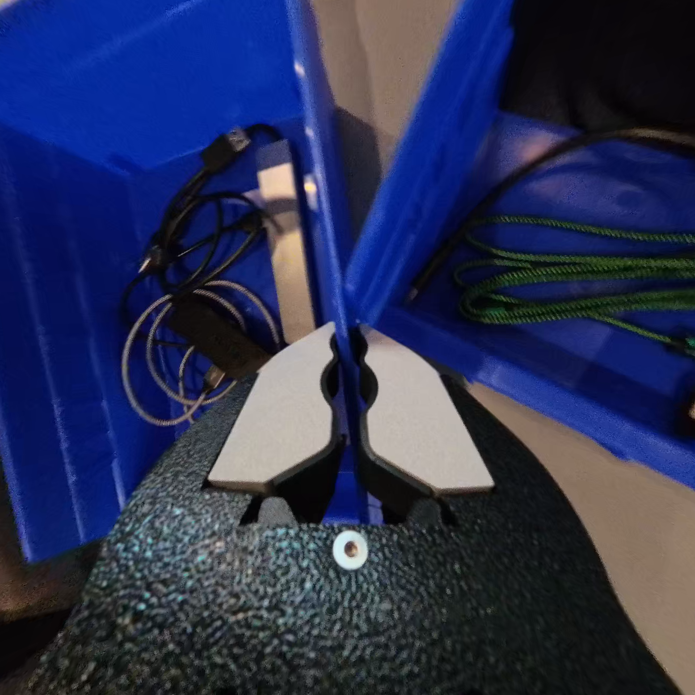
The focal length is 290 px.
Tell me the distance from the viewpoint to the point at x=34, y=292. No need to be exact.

Maybe 7 inches.

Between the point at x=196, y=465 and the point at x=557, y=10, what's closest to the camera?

The point at x=196, y=465 is nearer.

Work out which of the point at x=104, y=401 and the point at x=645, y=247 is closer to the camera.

The point at x=645, y=247, by the look of it.

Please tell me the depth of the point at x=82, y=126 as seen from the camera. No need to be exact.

Close to 8 inches.

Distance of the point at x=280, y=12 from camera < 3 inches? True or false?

false

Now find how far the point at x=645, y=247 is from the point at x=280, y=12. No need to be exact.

Approximately 9 inches.

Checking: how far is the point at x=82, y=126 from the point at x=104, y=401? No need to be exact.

About 7 inches.

